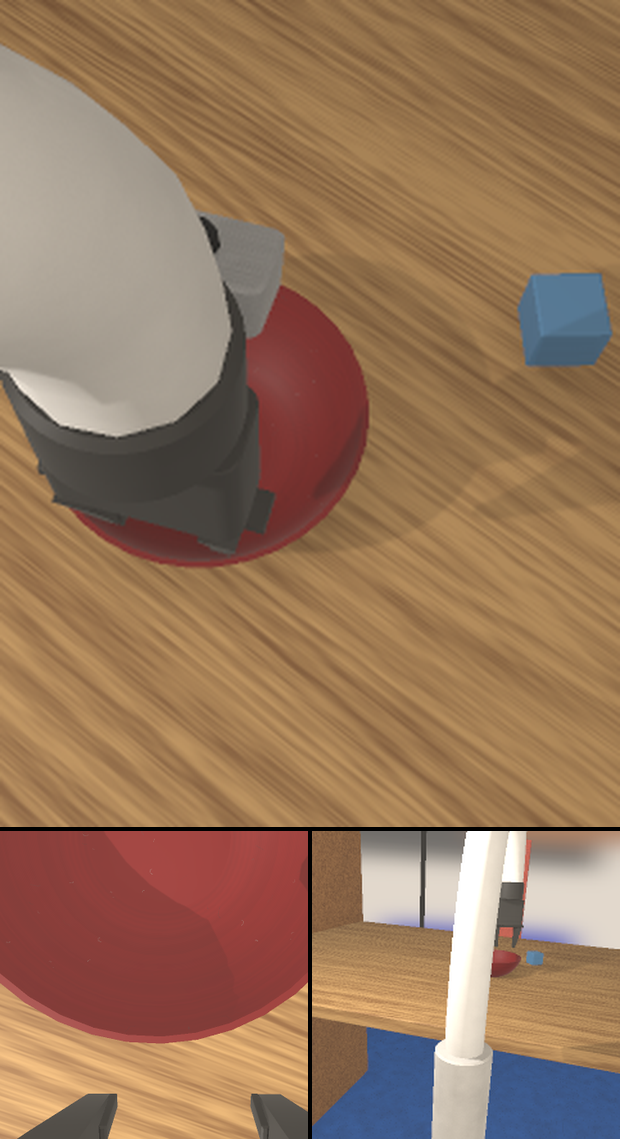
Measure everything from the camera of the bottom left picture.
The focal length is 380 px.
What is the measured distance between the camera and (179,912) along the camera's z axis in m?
0.179

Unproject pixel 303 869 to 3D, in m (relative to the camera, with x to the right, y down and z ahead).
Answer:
(0.061, -0.047, 0.151)

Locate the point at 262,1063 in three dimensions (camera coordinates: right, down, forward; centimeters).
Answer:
(5.9, 4.3, 20.2)

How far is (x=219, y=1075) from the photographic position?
8.11 inches

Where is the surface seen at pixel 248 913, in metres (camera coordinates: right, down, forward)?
(0.043, -0.032, 0.168)

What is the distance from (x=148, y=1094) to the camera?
212 millimetres

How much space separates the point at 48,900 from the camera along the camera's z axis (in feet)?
0.557

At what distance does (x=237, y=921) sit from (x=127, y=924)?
5.2 cm

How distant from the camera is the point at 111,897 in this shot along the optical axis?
180mm

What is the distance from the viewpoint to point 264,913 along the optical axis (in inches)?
6.40

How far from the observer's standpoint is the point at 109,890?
0.179 m

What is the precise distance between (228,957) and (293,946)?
1.17 inches

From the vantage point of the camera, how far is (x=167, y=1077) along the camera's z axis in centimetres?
20.9

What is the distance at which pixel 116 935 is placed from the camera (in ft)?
0.586
